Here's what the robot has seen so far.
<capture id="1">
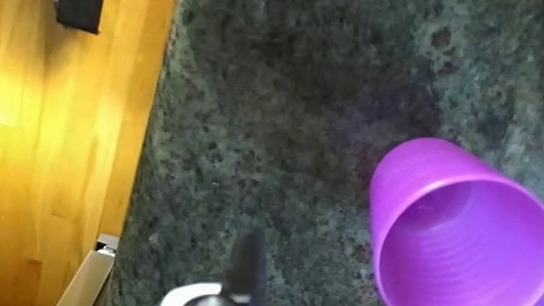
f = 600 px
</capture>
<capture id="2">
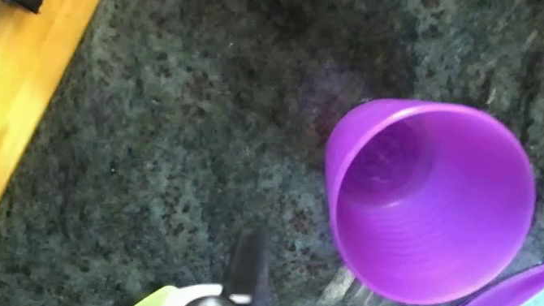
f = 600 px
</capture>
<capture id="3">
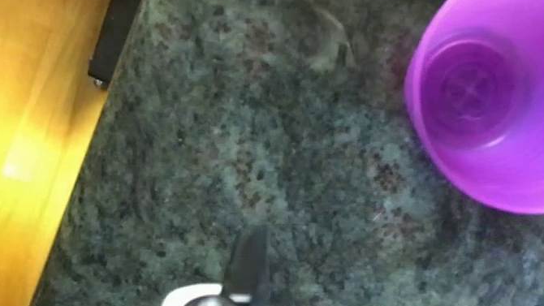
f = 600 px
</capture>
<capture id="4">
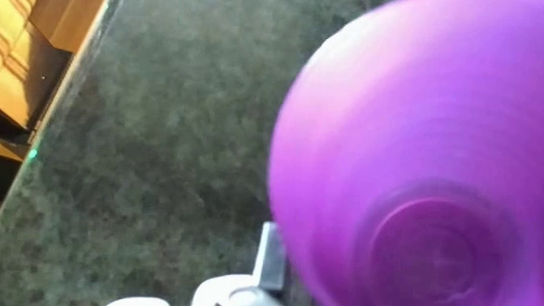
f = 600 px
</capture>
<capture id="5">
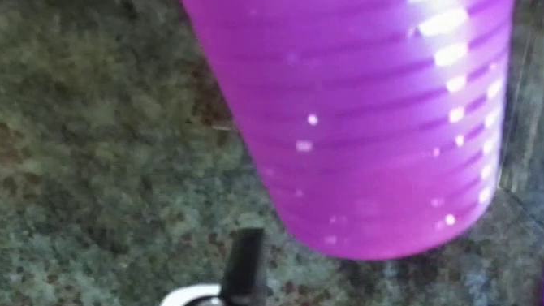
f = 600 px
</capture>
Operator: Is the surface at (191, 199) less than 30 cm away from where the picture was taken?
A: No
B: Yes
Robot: B
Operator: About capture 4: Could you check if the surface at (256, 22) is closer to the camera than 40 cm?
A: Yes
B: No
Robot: A
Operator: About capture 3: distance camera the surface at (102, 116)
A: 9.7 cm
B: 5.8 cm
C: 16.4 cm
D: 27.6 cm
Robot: D
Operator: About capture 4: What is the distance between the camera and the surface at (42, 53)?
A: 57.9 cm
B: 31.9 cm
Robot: A
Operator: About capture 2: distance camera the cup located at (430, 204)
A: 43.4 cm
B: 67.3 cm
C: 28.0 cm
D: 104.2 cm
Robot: C
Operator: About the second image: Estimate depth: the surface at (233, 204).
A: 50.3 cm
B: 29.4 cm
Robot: B
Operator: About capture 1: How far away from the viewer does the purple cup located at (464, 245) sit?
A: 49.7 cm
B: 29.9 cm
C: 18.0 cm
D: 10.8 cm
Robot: B
